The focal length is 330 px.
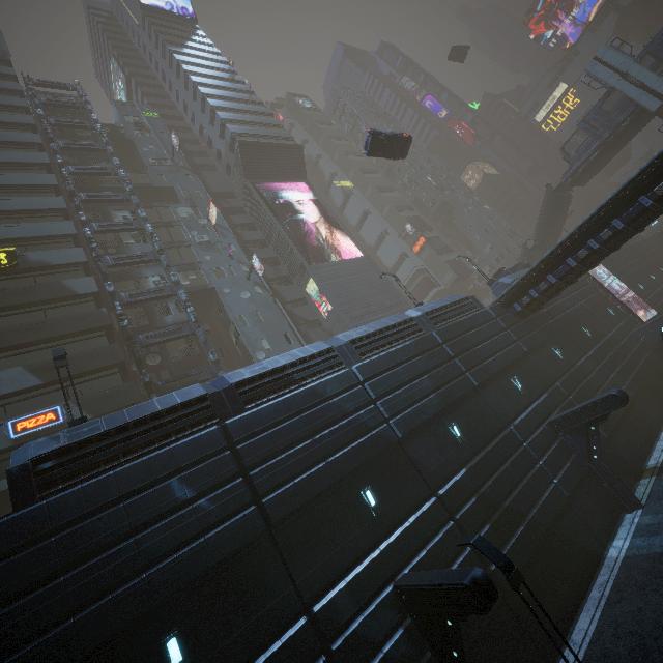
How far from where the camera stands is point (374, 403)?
14.3 metres

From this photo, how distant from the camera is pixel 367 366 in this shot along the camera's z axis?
15070mm

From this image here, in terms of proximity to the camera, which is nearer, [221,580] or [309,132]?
[221,580]

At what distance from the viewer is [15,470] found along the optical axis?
8984 millimetres

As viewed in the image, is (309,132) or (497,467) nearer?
(497,467)

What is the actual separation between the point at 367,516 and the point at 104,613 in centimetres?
750

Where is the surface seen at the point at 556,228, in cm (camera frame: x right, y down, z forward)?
(2874, -1315, 4228)

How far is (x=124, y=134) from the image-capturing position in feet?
130

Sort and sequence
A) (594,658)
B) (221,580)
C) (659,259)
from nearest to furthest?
(221,580)
(594,658)
(659,259)

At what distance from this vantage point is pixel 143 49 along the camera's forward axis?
54.9m

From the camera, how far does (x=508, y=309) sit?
74.0 feet

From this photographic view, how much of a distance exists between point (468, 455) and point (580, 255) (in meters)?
13.1

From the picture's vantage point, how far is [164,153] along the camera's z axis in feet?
131

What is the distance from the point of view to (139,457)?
401 inches

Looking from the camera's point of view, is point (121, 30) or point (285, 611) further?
point (121, 30)

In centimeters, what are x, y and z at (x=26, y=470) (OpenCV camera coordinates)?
(-834, 381, 906)

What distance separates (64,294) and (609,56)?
168ft

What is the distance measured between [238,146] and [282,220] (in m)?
15.1

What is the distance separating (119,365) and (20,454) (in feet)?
39.8

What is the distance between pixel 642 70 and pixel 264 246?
132 ft

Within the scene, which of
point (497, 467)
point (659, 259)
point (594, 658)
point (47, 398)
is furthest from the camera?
point (659, 259)

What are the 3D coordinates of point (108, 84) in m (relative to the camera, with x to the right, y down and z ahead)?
(-42.22, -46.72, 62.69)

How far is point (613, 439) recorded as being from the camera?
61.5 feet
